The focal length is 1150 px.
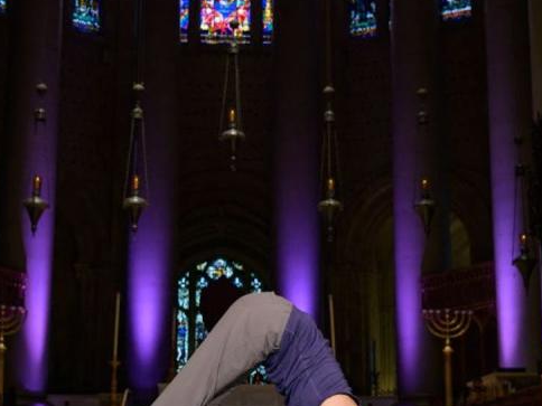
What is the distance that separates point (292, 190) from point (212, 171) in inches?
210

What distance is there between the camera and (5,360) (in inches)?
786

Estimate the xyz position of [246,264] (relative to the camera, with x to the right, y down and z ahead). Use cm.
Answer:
(-59, 151, 2806)

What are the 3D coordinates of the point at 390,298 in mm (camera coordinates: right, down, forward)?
(2770, 2211, 26656)

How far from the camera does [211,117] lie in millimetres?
26901

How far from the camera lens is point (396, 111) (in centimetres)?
2147

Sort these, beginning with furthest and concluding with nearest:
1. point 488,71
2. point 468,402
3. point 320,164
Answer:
1. point 320,164
2. point 488,71
3. point 468,402

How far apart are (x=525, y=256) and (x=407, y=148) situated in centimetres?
465

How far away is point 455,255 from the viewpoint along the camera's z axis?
28.0 metres

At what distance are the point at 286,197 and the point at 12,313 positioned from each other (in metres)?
5.60

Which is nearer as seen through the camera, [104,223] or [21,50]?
[21,50]

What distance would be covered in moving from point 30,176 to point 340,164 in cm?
802

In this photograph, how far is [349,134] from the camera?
26.3m

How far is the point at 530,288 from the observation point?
58.4ft

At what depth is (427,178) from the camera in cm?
2074

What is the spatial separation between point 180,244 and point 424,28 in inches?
351

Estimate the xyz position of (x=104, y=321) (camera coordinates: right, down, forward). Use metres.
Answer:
(-3.66, 2.61, 25.19)

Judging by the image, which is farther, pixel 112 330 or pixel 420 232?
pixel 112 330

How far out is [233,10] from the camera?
27582mm

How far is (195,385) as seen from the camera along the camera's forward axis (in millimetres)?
3423

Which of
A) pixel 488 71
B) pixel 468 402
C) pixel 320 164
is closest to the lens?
pixel 468 402

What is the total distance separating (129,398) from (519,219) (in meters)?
6.83
